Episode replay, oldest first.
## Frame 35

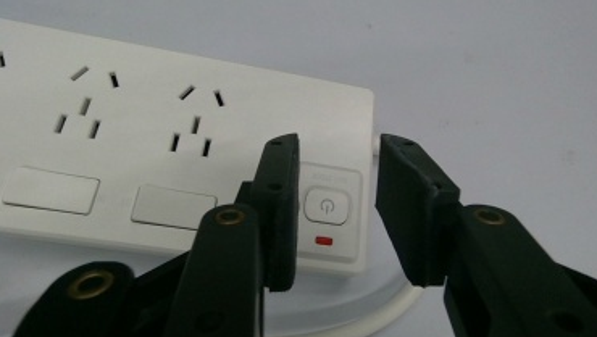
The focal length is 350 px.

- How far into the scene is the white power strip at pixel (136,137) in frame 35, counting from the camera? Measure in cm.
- 14.2 cm.
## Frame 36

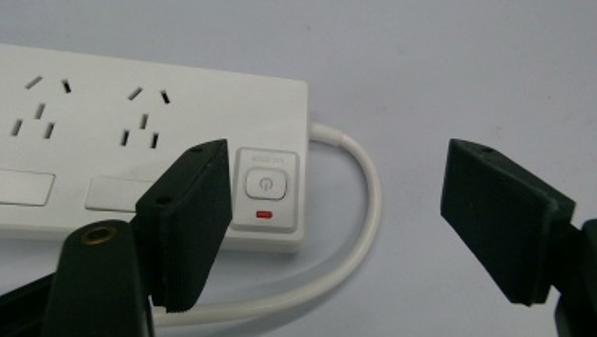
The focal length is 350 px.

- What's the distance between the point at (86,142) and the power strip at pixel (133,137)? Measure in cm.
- 1.9 cm.
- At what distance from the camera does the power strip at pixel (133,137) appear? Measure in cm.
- 16.0 cm.
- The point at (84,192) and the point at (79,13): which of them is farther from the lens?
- The point at (79,13).
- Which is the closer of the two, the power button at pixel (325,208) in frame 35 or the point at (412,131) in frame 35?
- The power button at pixel (325,208) in frame 35.
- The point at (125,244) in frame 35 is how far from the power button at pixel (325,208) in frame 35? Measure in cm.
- 7.5 cm.
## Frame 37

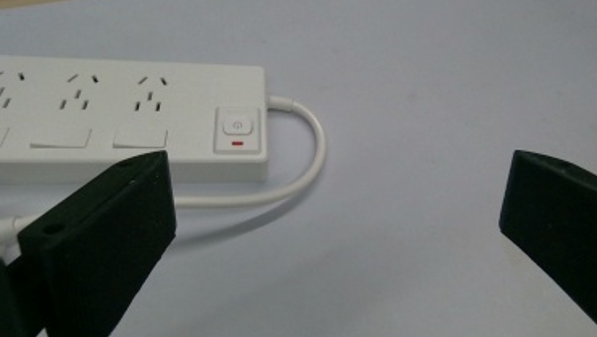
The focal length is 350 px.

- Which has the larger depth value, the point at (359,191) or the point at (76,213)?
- The point at (359,191).
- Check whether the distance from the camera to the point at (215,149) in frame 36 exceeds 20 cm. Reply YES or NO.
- NO.
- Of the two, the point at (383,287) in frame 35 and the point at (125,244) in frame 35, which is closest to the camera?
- The point at (125,244) in frame 35.
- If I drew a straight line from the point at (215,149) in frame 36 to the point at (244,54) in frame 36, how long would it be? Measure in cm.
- 13.6 cm.
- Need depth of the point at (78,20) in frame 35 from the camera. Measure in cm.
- 18.3 cm.
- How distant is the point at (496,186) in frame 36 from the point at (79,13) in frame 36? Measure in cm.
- 23.9 cm.
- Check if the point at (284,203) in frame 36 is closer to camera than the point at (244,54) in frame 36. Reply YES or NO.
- YES.
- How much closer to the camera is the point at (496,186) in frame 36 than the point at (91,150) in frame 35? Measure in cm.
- 5.6 cm.
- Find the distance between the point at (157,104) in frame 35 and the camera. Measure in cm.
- 14.8 cm.
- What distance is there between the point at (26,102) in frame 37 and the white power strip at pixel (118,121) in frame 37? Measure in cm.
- 5.8 cm.
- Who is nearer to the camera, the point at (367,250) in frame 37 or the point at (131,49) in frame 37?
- The point at (367,250) in frame 37.
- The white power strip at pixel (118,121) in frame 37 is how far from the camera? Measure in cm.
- 22.1 cm.
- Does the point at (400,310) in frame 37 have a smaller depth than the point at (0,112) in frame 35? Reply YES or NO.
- NO.
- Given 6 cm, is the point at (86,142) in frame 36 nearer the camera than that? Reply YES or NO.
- NO.
